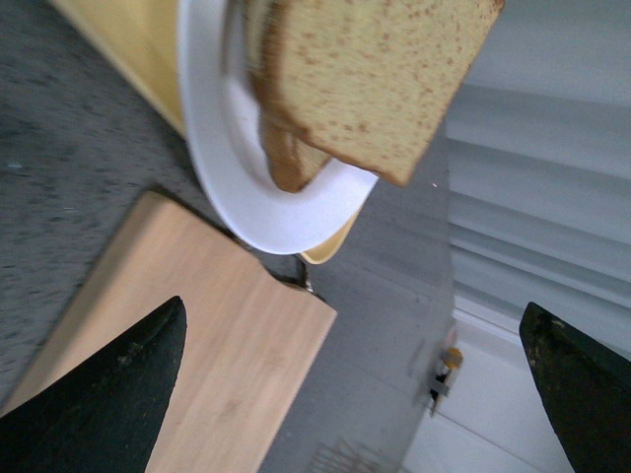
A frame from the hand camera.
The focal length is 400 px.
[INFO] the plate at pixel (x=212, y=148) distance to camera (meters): 0.146
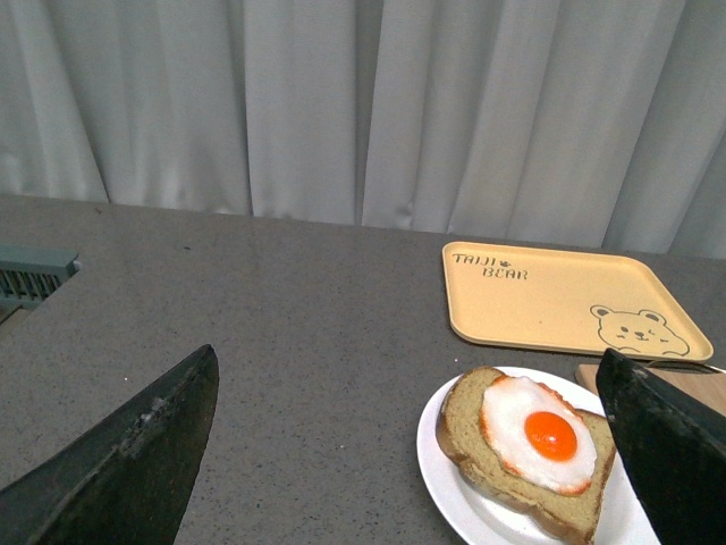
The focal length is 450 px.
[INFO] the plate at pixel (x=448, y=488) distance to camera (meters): 0.347
